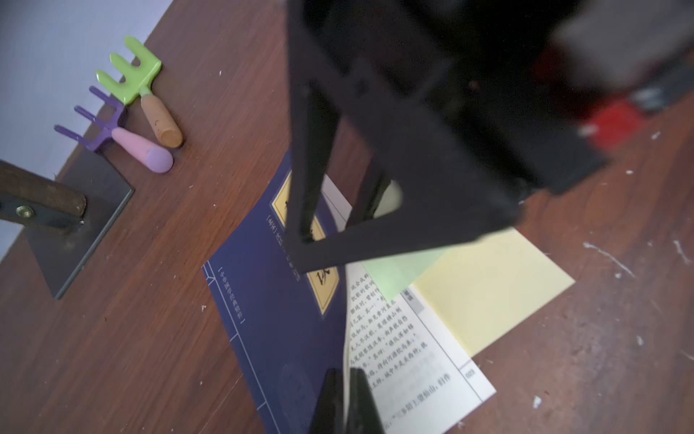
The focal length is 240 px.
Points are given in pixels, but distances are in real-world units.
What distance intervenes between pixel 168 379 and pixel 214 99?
0.862 feet

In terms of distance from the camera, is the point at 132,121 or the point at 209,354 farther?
the point at 132,121

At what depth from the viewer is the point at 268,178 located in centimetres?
21.9

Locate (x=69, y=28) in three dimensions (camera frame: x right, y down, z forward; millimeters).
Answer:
(-392, -263, 344)

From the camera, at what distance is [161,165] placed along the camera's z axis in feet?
0.836

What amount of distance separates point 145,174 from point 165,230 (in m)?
0.084

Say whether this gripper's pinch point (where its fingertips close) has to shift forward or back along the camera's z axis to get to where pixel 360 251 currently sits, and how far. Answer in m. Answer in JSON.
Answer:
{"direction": "back", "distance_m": 0.019}

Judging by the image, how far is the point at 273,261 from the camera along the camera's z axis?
19.4 cm

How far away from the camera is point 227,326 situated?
0.629 ft

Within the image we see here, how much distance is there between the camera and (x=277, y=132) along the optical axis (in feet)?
0.758

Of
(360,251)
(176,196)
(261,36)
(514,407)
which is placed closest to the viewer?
(360,251)

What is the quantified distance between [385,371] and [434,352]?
32mm

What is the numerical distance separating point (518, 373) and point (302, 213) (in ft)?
0.462

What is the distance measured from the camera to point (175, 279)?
8.75 inches

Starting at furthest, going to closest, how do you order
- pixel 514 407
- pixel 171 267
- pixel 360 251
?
pixel 171 267 > pixel 514 407 > pixel 360 251

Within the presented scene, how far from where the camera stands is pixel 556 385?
0.126 meters

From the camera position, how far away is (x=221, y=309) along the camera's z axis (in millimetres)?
198

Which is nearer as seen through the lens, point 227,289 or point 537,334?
point 537,334

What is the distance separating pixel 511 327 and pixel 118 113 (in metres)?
0.475

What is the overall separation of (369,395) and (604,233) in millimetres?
157

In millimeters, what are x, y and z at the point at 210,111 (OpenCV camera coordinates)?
(-153, -120, 272)

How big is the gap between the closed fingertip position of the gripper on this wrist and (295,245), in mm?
48

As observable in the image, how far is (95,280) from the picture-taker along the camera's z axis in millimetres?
258

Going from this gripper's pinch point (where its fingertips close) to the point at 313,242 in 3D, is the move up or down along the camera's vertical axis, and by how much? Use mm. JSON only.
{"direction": "up", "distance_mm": 44}

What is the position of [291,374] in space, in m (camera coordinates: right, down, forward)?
(-0.038, 0.095, 0.166)

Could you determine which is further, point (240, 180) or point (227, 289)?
point (240, 180)

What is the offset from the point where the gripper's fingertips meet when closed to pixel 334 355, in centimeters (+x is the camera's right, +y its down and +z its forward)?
(-0.8, 3.0, 6.5)
